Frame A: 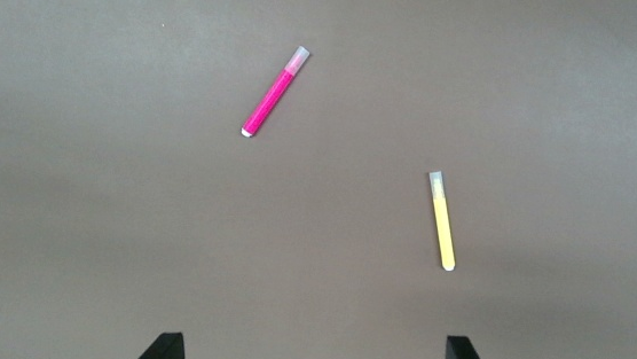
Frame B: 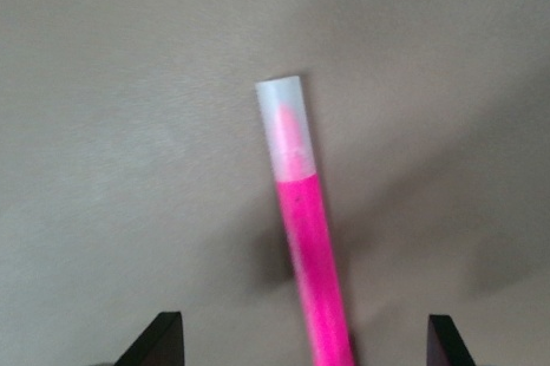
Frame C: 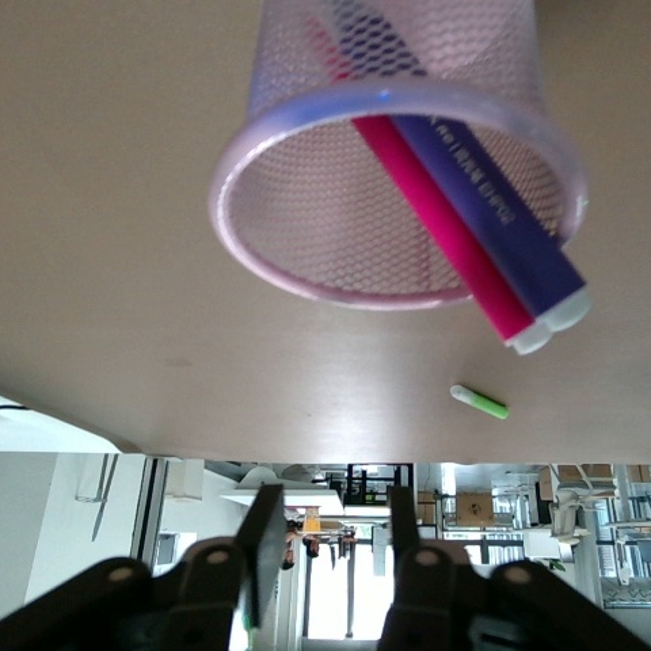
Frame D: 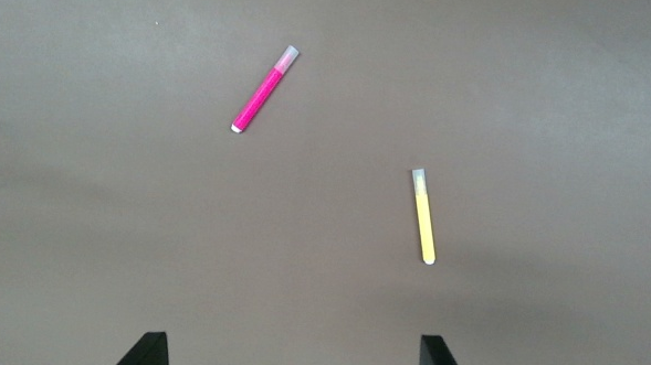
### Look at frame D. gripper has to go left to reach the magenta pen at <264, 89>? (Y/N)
Y

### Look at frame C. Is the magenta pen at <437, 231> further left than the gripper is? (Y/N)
N

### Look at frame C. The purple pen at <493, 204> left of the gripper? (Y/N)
N

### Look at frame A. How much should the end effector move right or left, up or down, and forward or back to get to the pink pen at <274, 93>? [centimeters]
8 cm left, 13 cm up and 42 cm forward from the fingertips.

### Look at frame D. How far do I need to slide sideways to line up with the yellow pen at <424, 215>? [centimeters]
Around 15 cm right.

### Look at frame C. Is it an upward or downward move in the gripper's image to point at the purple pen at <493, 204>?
Shift up, then it points at the purple pen at <493, 204>.

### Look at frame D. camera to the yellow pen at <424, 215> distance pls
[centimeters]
That's 58 cm.

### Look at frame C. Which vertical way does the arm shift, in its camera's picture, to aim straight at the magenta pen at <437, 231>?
Should be up.

